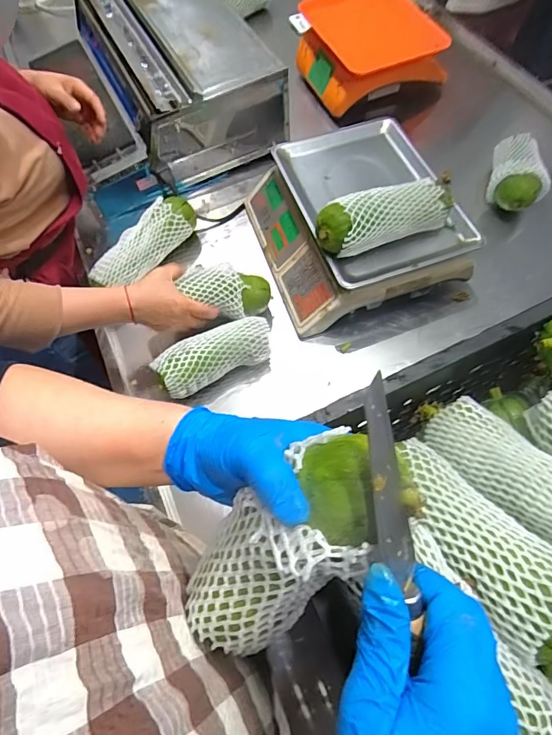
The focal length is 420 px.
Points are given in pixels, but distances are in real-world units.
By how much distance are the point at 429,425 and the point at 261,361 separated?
1.058 feet

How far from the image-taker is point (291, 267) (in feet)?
2.430

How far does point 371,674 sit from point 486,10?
1683mm

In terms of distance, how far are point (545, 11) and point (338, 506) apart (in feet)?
6.674

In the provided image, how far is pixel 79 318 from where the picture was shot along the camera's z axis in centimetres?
58.5

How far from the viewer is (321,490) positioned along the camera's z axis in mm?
229

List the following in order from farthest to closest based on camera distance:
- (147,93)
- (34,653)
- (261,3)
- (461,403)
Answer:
(261,3)
(147,93)
(461,403)
(34,653)

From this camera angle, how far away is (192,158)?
86.4cm

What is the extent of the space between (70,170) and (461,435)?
677 mm

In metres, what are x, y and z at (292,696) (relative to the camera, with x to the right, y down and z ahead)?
(0.025, 0.509, 0.658)

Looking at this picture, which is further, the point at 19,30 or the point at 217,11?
the point at 19,30

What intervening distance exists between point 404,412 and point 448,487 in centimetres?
9.8

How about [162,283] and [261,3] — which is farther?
[261,3]

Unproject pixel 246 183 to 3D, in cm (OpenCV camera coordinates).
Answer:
(-6.5, -40.2, 92.5)

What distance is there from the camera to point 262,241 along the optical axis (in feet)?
2.649

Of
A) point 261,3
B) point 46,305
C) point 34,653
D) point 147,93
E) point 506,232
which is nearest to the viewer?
point 34,653

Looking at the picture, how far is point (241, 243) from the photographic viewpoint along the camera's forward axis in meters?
1.097

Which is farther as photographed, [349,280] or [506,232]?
[506,232]

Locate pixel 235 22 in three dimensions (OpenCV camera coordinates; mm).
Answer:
(-79, -671, 826)

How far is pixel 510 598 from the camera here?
31.6cm

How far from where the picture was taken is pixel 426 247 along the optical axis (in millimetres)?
683

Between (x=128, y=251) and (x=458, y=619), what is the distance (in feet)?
2.329

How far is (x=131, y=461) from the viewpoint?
0.310 meters
